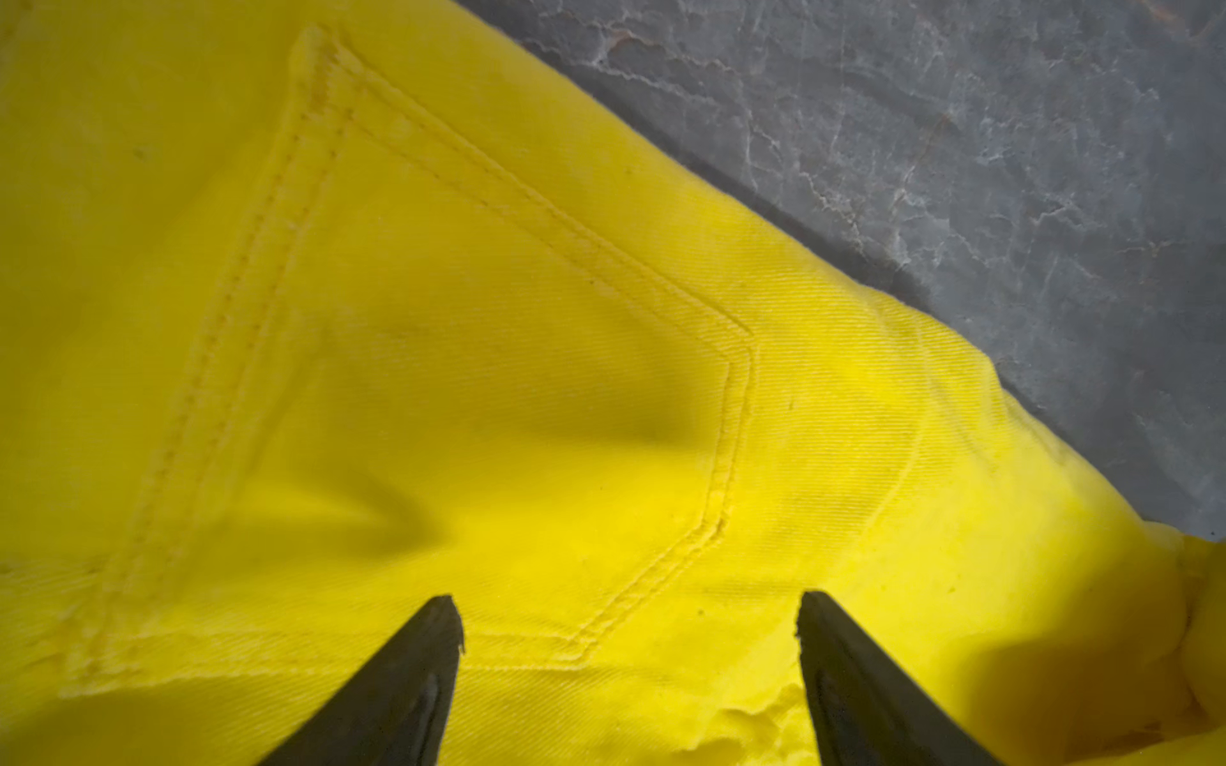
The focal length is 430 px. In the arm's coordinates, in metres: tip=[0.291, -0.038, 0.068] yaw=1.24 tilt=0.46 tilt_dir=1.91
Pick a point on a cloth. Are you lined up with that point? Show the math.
Cloth: pixel (406, 349)
Spot straight below the gripper: (578, 543)
Gap right in the image ≈ -0.039 m
Gap up in the image ≈ 0.055 m
Image right, in the arm's axes = (cos(yaw), sin(yaw)) = (cos(1.24), sin(1.24)) = (0.325, 0.946)
Image up, in the arm's axes = (-sin(yaw), cos(yaw)) = (-0.946, 0.325)
Move = gap right × image right + gap up × image up = -0.039 × (0.325, 0.946) + 0.055 × (-0.946, 0.325) = (-0.065, -0.019) m
New position = tip + move = (0.291, -0.038) + (-0.065, -0.019) = (0.226, -0.057) m
Length of the move = √((-0.065)² + (-0.019)²) = 0.068 m
Lined up (within 0.02 m)? 0.068 ≥ 0.02, so no
